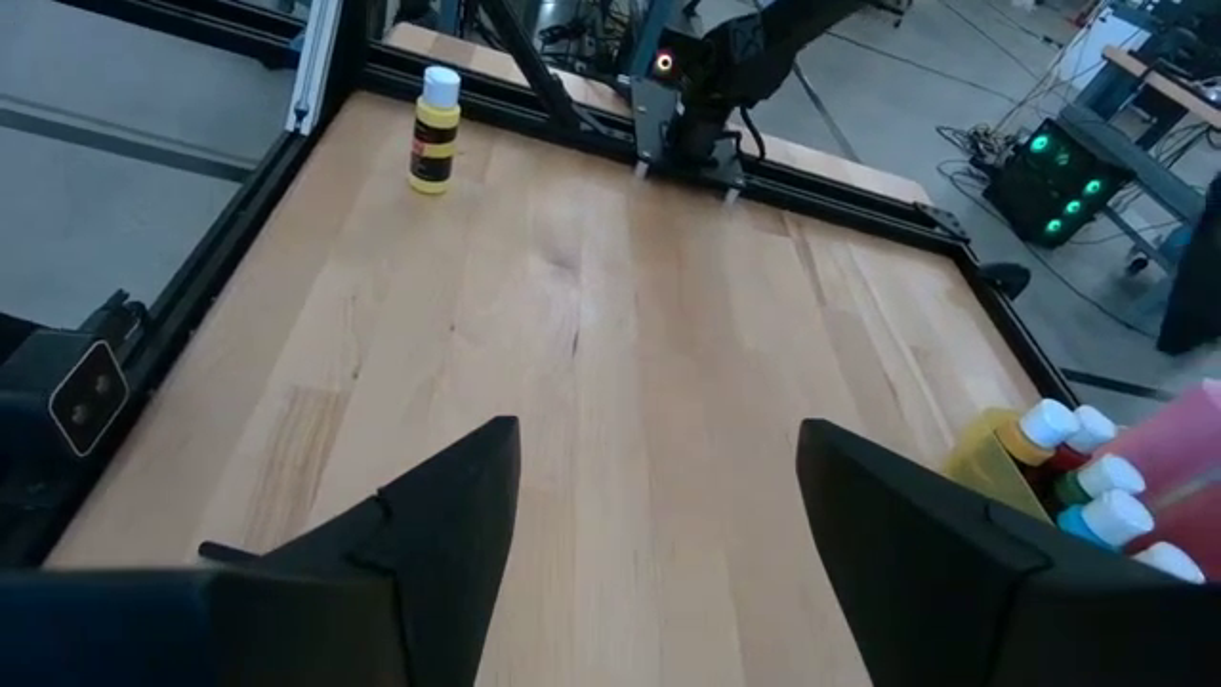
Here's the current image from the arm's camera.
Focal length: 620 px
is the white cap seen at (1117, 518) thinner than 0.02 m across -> no
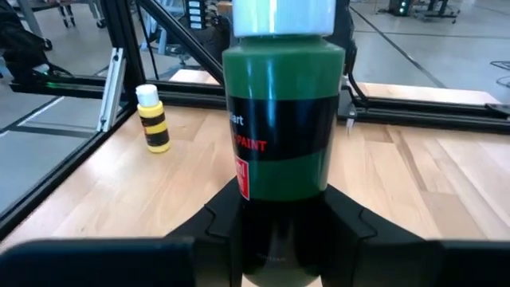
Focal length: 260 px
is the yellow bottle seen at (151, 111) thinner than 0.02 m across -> no
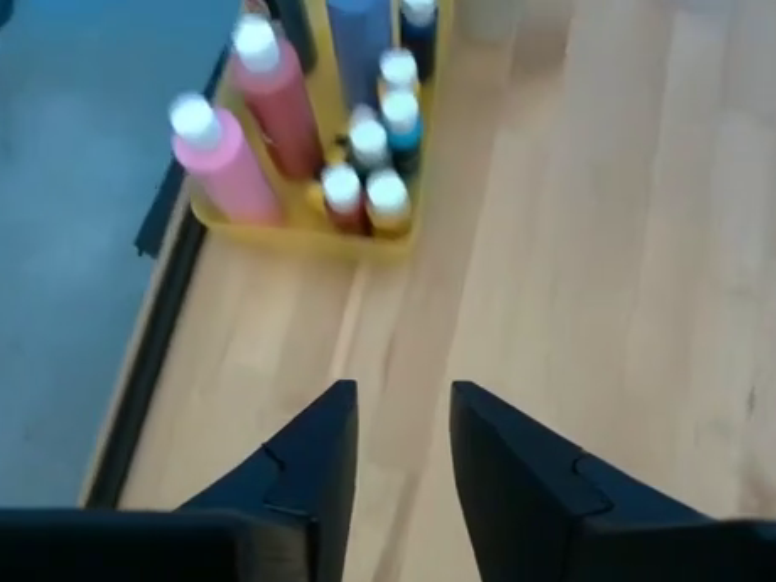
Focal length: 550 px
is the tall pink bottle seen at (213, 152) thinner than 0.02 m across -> no
